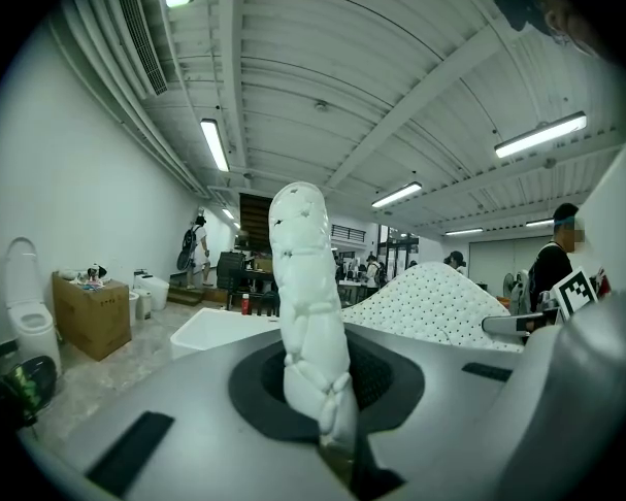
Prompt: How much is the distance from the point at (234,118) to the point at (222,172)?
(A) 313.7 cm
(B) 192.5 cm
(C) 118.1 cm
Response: B

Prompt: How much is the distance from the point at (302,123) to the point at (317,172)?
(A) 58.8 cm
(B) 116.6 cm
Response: B

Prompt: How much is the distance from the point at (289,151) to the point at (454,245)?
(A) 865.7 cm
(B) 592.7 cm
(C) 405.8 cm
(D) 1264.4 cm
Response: B

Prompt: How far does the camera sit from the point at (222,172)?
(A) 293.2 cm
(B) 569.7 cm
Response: A

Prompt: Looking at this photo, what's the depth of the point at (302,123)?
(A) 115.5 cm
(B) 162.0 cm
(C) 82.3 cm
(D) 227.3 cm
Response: B

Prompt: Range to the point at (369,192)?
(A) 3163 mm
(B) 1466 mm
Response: A

